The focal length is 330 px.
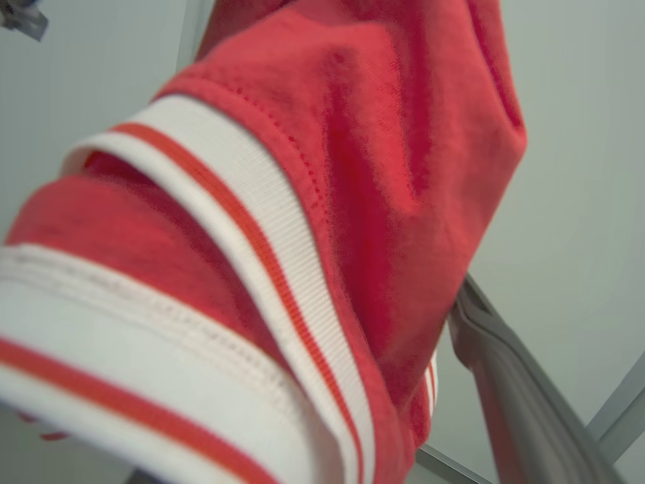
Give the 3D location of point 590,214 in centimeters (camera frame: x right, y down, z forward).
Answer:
(40.3, -4.2, 44.7)

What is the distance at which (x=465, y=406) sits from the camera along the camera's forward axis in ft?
1.913

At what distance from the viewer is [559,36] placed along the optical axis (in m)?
0.420

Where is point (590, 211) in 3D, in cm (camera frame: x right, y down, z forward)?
(40.3, -4.6, 44.6)

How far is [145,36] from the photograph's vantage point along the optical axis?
1.742 ft

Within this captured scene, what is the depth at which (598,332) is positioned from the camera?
0.466 m

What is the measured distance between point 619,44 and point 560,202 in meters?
0.228

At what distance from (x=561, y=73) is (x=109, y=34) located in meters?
0.655

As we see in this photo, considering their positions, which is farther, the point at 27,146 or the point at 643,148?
the point at 27,146

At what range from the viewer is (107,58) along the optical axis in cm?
50.1

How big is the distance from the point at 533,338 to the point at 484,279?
0.411 feet

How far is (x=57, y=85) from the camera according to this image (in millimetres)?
474

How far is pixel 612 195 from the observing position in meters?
0.430

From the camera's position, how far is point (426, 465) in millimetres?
633

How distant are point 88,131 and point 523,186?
66.8 cm

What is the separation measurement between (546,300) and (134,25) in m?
0.771

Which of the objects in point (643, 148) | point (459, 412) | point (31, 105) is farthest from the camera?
point (459, 412)

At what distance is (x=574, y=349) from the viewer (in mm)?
486

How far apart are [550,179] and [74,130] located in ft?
2.334

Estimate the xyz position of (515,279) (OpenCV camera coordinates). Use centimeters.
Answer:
(32.0, 6.3, 51.2)

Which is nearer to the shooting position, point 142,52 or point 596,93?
point 596,93

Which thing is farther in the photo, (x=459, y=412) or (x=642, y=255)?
(x=459, y=412)

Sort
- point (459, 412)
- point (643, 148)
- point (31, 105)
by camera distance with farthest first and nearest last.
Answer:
point (459, 412) > point (31, 105) > point (643, 148)
